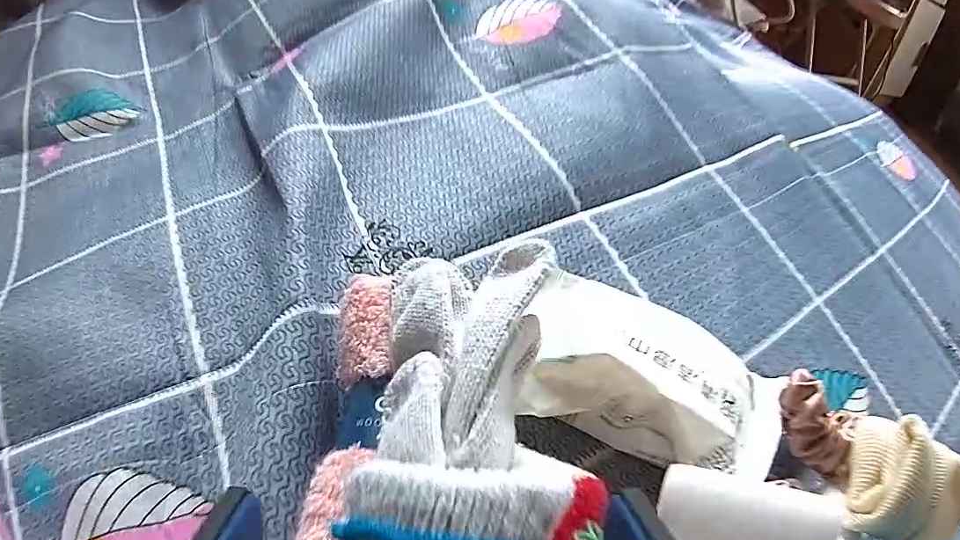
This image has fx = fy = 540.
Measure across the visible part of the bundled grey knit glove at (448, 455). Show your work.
Actual size ≈ 4.6 cm
Edges: (379, 440), (572, 482)
Size in pixels = √((572 − 379)² + (482 − 440)²) = 198 px
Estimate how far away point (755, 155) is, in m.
0.30
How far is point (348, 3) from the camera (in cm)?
33.4
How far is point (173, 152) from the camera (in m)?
0.30
